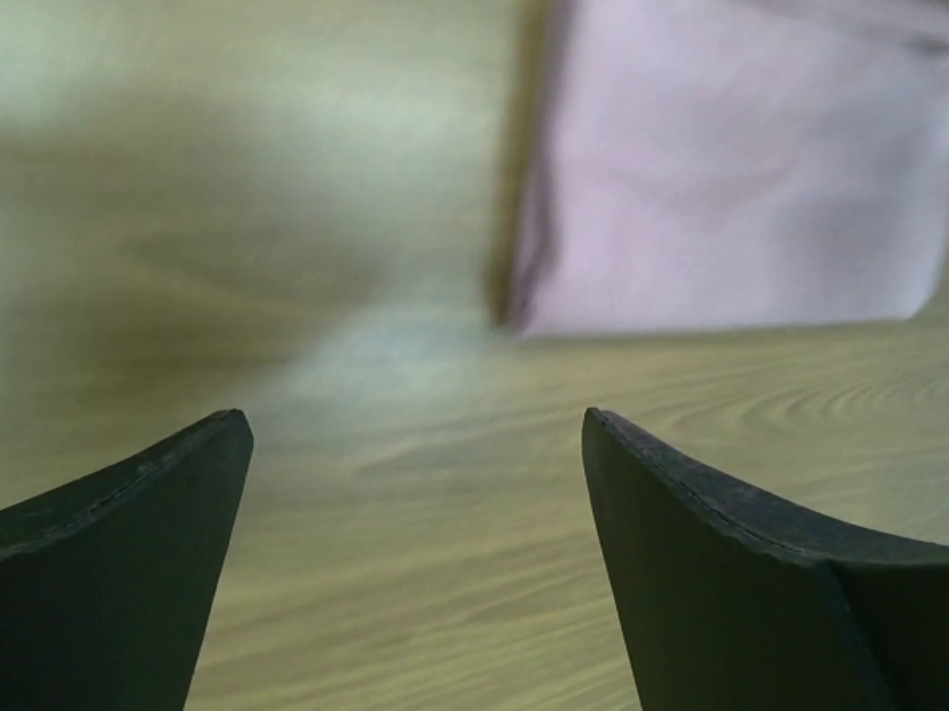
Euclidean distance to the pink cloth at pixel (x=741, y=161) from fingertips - 7.1 in.
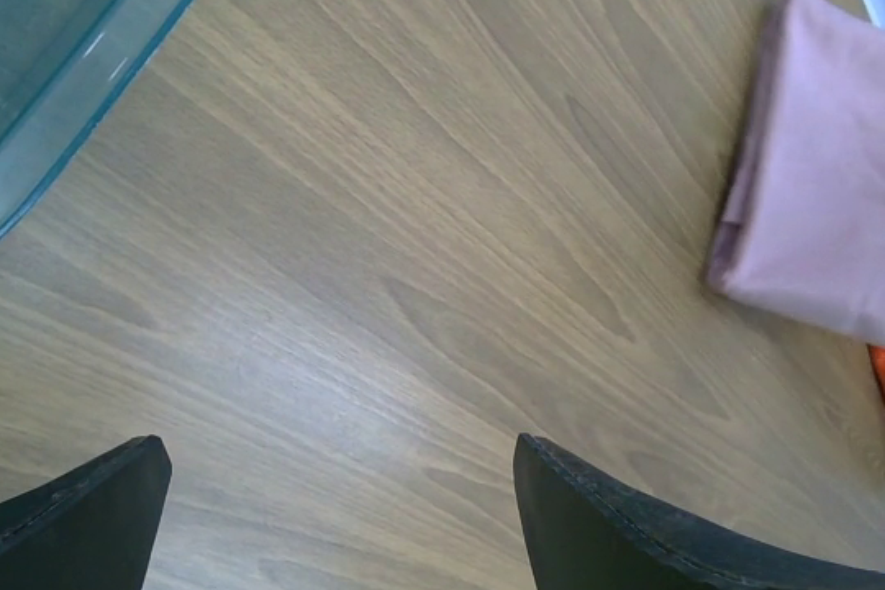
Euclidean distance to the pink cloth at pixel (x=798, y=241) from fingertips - 16.8 in.
